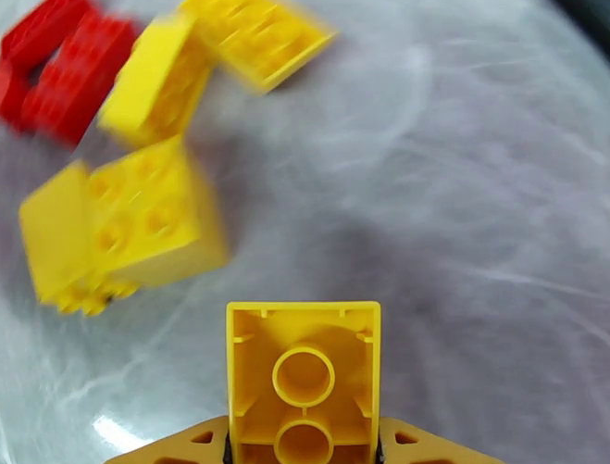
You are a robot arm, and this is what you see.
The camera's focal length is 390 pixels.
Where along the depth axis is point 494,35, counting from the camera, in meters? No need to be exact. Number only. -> 0.15
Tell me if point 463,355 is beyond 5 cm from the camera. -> yes
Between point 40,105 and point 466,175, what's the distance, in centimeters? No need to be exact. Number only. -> 18
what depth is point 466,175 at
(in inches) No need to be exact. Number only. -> 5
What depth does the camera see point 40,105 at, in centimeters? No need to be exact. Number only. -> 14
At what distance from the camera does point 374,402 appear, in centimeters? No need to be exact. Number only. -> 7
